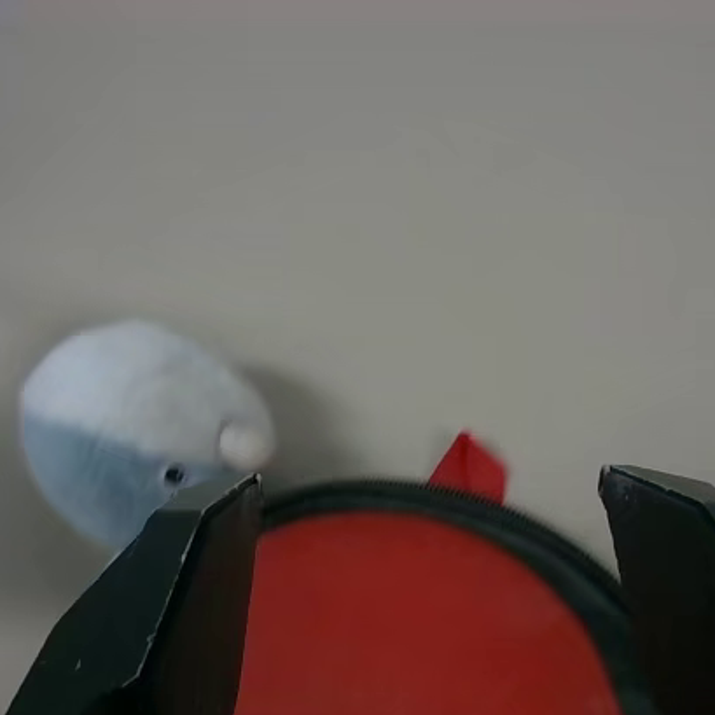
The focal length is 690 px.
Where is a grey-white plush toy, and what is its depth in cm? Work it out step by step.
Pixel: (133, 415)
Edge pixels: (34, 478), (226, 367)
Apparent size = sqrt((226 - 34)^2 + (478 - 367)^2) = 222 px
Real size: about 6.8 cm
Distance from the camera = focal length * real size / apparent size = 690 * 6.8 / 222 = 21.1 cm
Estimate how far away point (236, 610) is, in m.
0.086
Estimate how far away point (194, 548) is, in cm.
7.3
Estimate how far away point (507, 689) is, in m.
0.182
